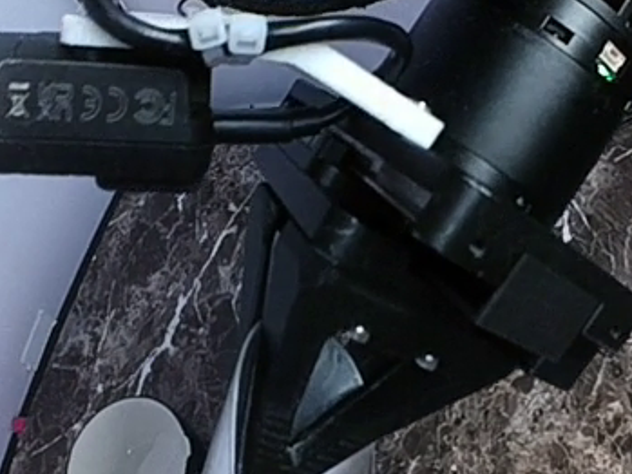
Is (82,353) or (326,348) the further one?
(82,353)

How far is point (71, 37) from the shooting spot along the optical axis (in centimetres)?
10.0

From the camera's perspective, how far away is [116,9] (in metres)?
0.10

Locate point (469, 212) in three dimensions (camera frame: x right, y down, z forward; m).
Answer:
(0.024, -0.004, 0.097)

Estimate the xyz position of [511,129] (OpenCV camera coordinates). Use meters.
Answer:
(0.039, -0.022, 0.121)

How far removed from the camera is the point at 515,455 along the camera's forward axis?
38.9 cm

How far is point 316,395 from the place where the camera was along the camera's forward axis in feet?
0.55

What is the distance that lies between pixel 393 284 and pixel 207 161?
0.04m

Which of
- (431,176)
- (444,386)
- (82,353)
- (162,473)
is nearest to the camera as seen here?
(431,176)

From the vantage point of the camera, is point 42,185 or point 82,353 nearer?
point 82,353

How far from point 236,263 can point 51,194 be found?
0.24 m

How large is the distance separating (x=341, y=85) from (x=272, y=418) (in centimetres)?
8.3

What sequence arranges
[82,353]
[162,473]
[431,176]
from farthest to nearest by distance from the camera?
[82,353]
[162,473]
[431,176]

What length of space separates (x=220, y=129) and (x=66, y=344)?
549mm

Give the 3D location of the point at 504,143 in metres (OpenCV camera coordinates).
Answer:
(0.038, -0.019, 0.121)

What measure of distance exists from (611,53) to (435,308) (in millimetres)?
68

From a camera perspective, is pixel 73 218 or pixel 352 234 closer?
pixel 352 234

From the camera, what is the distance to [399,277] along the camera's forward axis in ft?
0.42

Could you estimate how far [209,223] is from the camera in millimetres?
626

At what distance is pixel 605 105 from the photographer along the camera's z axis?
124 mm

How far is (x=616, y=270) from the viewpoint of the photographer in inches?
17.27

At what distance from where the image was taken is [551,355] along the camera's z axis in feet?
0.38

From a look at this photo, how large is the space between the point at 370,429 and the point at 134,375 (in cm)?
43.5
